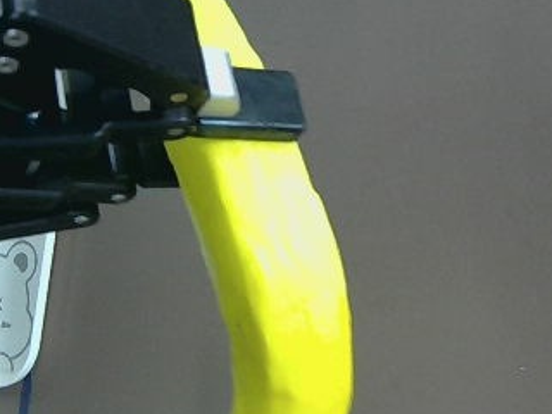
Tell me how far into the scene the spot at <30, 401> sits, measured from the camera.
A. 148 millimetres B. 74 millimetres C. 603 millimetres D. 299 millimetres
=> C.
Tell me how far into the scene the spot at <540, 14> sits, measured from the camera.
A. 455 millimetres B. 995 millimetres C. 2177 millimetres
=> A.
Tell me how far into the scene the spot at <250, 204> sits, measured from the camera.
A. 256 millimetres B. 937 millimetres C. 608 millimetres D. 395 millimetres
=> A.
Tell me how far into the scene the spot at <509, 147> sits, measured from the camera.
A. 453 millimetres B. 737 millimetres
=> A.
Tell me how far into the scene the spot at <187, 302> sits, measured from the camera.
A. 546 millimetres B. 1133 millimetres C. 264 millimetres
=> A.
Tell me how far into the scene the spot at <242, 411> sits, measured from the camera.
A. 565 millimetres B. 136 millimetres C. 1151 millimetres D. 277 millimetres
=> D.
